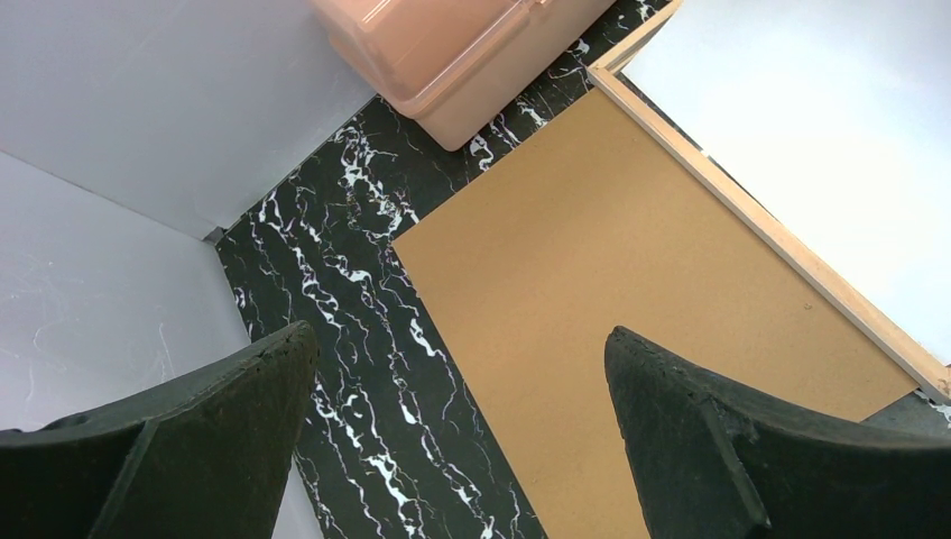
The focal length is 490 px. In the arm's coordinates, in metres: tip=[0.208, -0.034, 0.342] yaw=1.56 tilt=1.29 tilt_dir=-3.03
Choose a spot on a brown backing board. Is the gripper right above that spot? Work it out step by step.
Brown backing board: pixel (585, 241)
Where the gripper would land: (603, 422)
Error right in the picture ≈ 0.001 m
Error up in the picture ≈ 0.177 m
Picture right, in the arm's axes = (cos(yaw), sin(yaw)) = (cos(1.56), sin(1.56)) = (0.011, 1.000)
Picture up, in the arm's axes = (-sin(yaw), cos(yaw)) = (-1.000, 0.011)
Move = error right × picture right + error up × picture up = 0.001 × (0.011, 1.000) + 0.177 × (-1.000, 0.011) = (-0.177, 0.003) m
Goal = tip + move = (0.208, -0.034) + (-0.177, 0.003) = (0.031, -0.031) m
Length of the move = √((-0.177)² + 0.003²) = 0.177 m
Lined up (within 0.02 m)? 0.177 ≥ 0.02, so no
